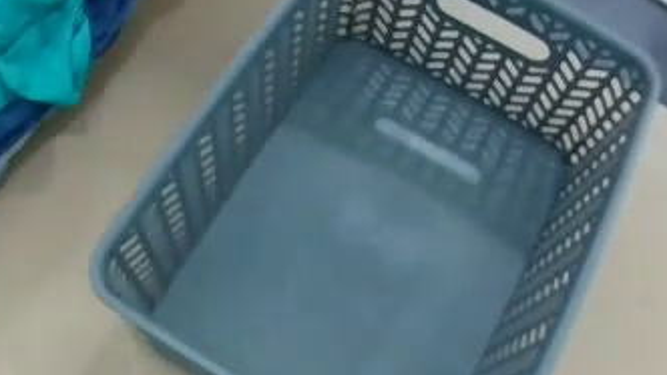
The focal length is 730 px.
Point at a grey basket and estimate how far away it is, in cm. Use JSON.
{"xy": [362, 247], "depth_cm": 48.9}
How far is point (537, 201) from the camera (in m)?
0.513
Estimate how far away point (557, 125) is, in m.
0.510
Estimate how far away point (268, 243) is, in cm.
48.5
